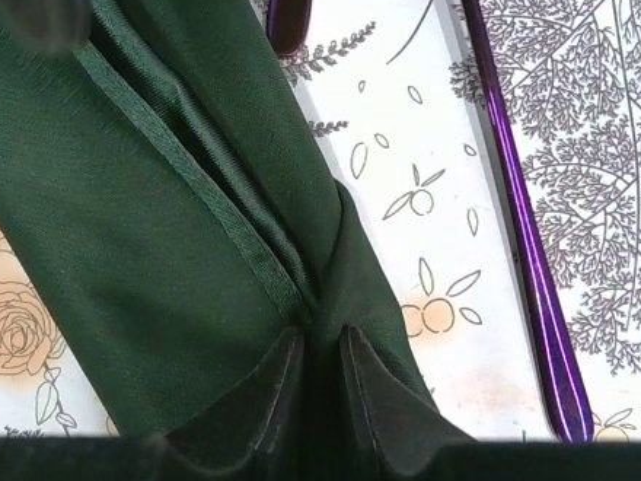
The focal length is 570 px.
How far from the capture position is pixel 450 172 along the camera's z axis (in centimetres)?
15.8

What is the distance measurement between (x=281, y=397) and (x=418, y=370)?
6.5 cm

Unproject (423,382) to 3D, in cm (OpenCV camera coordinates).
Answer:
(2.8, 3.9, 15.5)

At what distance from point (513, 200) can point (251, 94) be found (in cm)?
7.5

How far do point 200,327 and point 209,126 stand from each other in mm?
51

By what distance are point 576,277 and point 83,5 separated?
13.6 centimetres

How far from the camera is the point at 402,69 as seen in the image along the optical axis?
6.26 inches

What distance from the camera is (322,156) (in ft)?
0.495

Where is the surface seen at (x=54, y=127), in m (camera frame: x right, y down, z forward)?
(-0.067, -0.029, 0.147)

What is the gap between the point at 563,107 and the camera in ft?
0.519

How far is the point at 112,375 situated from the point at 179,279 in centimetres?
3.0

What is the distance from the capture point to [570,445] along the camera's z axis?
34 mm

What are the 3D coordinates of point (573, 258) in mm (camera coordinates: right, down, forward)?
(70, 5, 157)

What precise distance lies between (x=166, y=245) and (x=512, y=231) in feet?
0.304

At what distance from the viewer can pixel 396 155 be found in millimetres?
158

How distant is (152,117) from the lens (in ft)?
0.479

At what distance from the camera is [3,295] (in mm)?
159

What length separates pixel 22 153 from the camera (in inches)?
5.79
